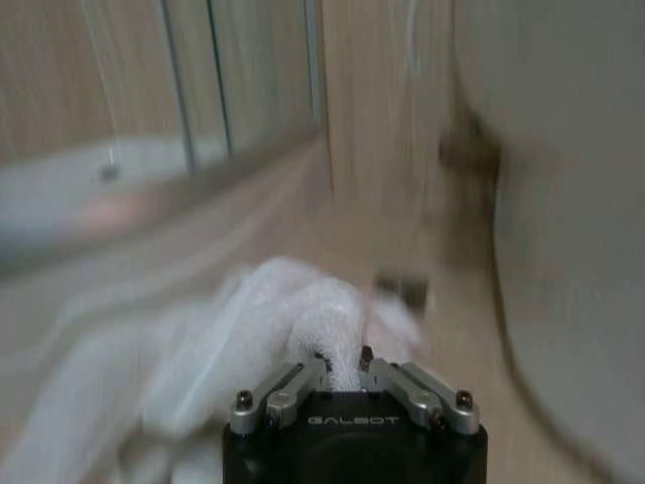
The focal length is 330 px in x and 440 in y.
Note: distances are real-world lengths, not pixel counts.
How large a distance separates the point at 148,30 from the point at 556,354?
1.178 metres

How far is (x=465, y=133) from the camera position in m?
0.769

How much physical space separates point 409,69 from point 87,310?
729 mm

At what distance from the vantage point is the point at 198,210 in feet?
1.748

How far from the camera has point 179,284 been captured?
1.687 feet

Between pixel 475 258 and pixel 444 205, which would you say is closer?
pixel 475 258

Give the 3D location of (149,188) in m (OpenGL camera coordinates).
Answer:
(-0.265, 0.065, -0.485)

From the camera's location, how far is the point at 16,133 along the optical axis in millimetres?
941

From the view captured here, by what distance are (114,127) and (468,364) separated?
4.167 feet

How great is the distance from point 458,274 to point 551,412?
28.4 cm

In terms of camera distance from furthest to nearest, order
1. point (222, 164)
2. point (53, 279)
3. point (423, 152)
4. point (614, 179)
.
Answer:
1. point (423, 152)
2. point (222, 164)
3. point (53, 279)
4. point (614, 179)

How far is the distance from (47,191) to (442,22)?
3.524 feet

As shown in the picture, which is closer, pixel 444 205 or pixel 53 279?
pixel 53 279

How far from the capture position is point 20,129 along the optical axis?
94.7 cm

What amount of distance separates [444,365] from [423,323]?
7.7 cm

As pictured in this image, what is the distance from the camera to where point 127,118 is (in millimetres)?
1130

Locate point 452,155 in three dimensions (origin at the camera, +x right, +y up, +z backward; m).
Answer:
(0.305, 0.166, -0.794)

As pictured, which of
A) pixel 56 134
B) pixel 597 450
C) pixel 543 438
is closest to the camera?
pixel 597 450

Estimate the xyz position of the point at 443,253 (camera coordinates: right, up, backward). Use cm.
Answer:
(24.0, -1.1, -67.0)

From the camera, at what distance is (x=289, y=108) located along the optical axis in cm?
87.7

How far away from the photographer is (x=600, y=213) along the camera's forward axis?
25.5 centimetres

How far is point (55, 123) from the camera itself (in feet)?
3.361

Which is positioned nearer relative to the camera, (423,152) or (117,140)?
(423,152)
